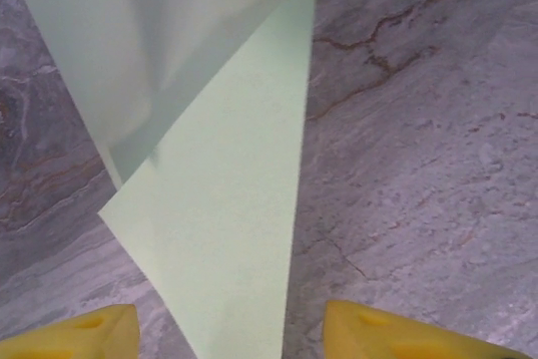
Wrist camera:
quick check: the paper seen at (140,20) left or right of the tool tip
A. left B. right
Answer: A
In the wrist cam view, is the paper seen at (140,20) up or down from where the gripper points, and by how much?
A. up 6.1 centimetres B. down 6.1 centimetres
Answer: A
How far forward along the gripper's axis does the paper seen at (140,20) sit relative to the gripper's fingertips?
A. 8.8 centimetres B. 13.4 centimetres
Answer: A
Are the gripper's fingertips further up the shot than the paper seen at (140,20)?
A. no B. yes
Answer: A
